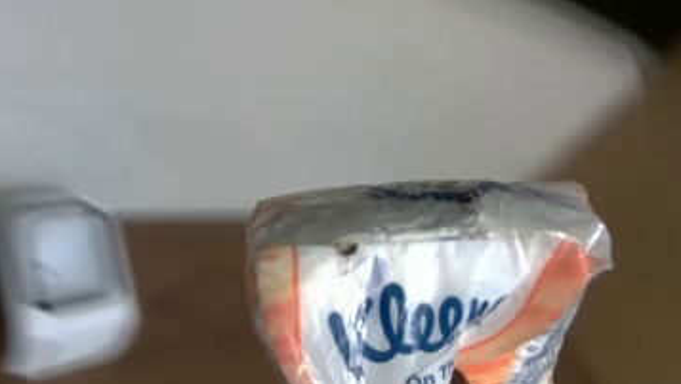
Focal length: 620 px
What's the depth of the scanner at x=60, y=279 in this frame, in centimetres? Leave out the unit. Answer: 49.9
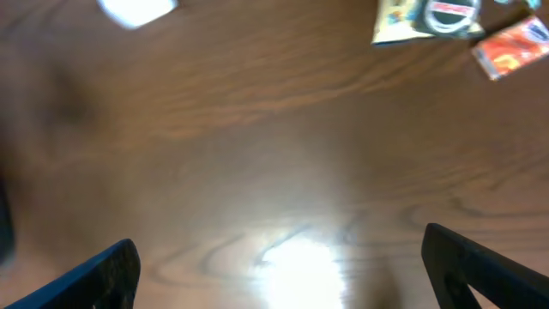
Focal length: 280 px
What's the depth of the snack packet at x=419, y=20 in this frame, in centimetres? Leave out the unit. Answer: 36.1
